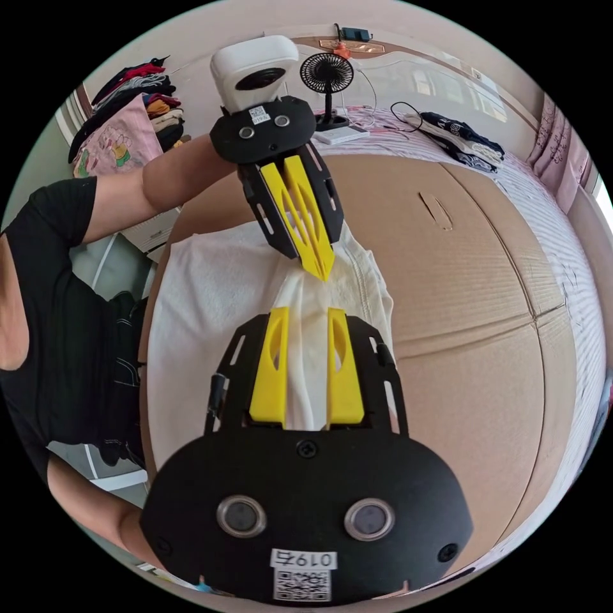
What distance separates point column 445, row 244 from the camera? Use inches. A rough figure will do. Point column 445, row 244 sits 13 in from the camera.
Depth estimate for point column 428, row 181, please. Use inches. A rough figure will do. The estimated depth of point column 428, row 181 from the camera is 16 in.
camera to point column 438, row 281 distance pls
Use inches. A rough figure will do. The range from the camera to point column 438, row 281 is 12 in.
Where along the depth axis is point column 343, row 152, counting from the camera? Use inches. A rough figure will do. Looking through the camera, point column 343, row 152 is about 20 in away.
